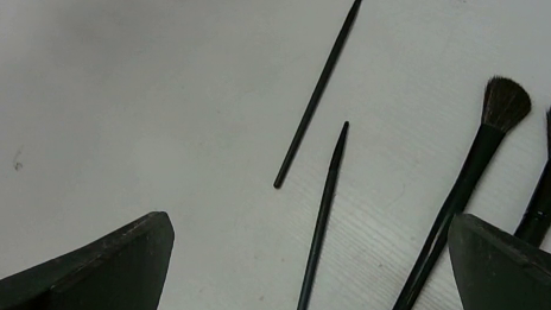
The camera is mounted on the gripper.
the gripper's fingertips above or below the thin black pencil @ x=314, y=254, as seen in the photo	above
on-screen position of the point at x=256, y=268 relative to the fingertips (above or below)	below
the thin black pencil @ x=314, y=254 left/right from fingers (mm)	right: 4
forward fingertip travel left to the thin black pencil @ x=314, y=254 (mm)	53
